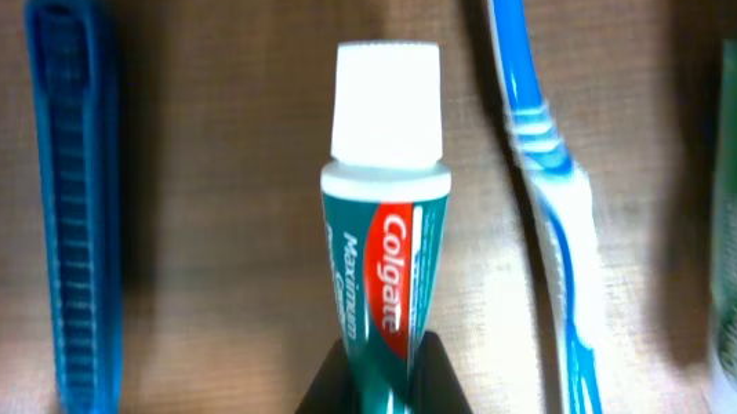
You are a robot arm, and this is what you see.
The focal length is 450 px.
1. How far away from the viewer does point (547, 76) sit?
Somewhere near 0.087 metres.
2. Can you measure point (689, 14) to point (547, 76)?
Around 0.029 metres, point to point.
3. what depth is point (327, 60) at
Approximately 0.083 metres.
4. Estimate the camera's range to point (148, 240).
Approximately 0.094 metres.
